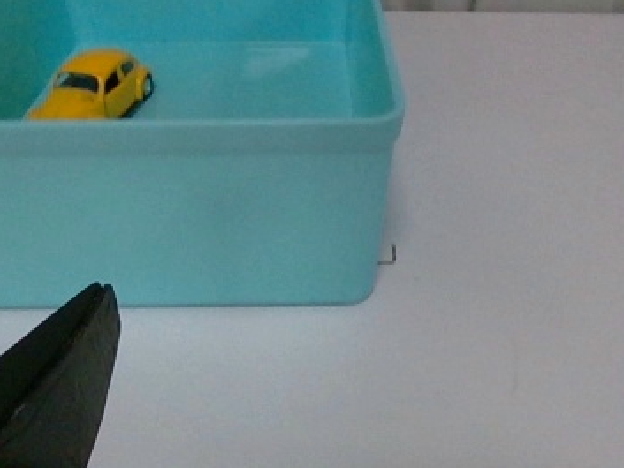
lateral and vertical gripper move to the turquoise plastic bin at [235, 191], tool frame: Left 46 mm / down 93 mm
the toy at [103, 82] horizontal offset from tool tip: Left 157 mm
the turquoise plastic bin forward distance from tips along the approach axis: 162 mm
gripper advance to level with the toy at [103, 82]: 346 mm
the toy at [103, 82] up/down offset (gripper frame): Down 130 mm
